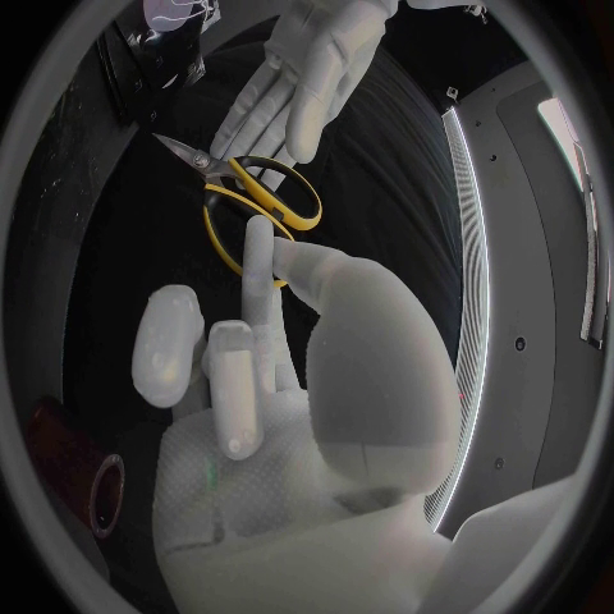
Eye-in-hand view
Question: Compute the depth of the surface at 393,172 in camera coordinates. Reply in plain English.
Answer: Along the camera's viewing axis, the surface at 393,172 is 695 millimetres out.

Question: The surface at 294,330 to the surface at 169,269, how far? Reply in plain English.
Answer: The Euclidean distance from the surface at 294,330 to the surface at 169,269 measures 370 millimetres.

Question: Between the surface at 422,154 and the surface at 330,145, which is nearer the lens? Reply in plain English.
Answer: The surface at 330,145 and the surface at 422,154 differ in depth, and the closer of them is the surface at 330,145.

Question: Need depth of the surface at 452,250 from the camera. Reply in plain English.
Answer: The surface at 452,250 is at a depth of 969 millimetres.

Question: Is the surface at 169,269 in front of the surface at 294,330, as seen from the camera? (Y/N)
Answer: Y.

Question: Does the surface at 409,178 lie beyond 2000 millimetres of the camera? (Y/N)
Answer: N.

